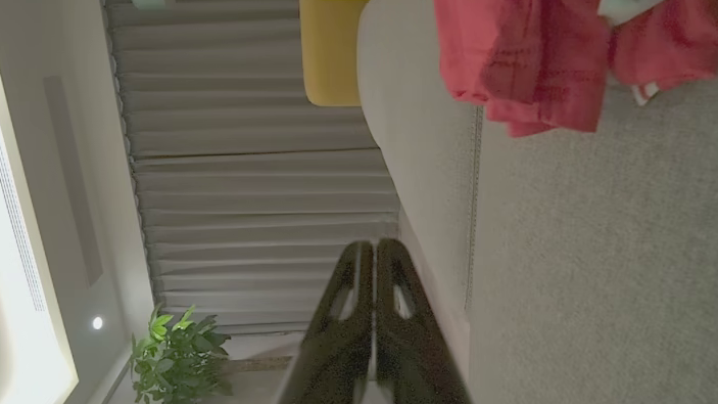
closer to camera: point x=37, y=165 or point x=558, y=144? point x=558, y=144
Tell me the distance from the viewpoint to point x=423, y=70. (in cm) 69.7 centimetres
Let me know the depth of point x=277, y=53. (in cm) 355.6 centimetres
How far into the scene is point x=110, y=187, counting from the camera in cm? 372.2 centimetres
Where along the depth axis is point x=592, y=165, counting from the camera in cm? 21.1 centimetres
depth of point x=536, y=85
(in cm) 17.5 centimetres
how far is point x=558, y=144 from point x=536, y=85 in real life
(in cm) 7.6 centimetres
